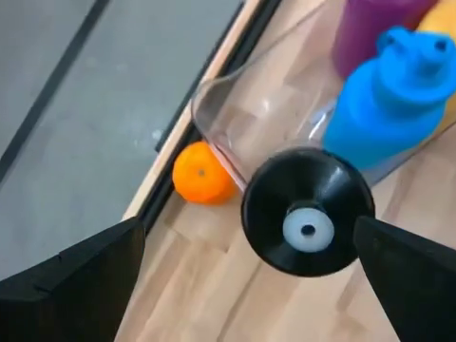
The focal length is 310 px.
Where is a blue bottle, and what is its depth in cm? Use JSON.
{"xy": [399, 88], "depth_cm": 17.9}
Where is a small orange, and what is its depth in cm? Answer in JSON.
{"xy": [203, 181], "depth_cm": 32.8}
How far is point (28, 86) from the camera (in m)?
1.559
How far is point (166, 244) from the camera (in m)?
0.381
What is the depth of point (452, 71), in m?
0.173
